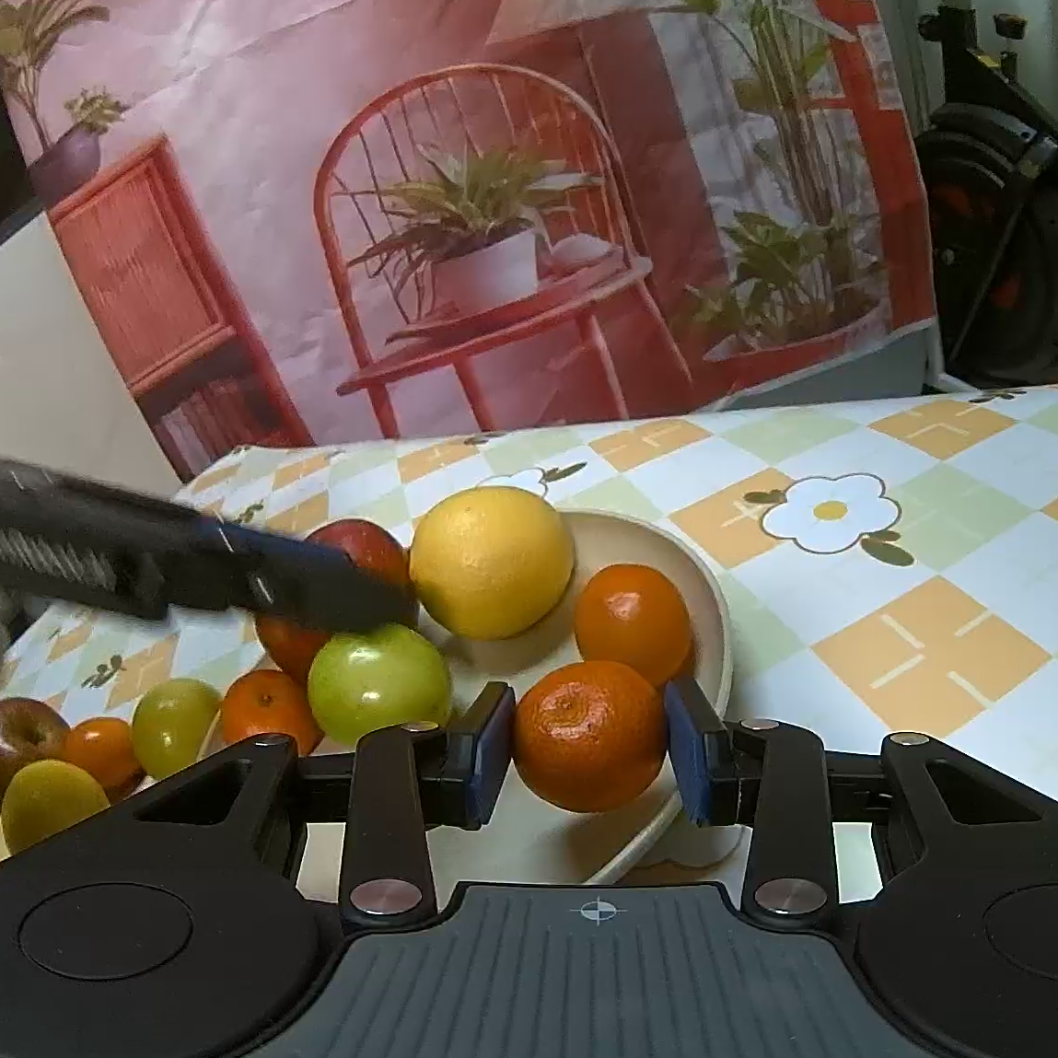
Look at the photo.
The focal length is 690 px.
Checking: how far is the small red apple at (x=25, y=732) from my camera right now in millimetres?
It's roughly 235 mm from the lens.
Checking: how far is the yellow fruit at (x=491, y=552) from my camera right now in millimetres?
It's roughly 227 mm from the lens.
Checking: how far is the green fruit at (x=383, y=678) from my camera right now in millimetres?
It's roughly 187 mm from the lens.
Checking: how far is the plate at (x=531, y=840) from my camera right now in millimetres?
It's roughly 177 mm from the lens.
For a two-finger grasp, how wide is the yellow fruit at (x=491, y=552) in millimetres?
That'd be about 58 mm.
Estimate the distance that separates the plate at (x=531, y=840) and the yellow fruit at (x=491, y=552). (in millimetres)
I'd say 95 mm.
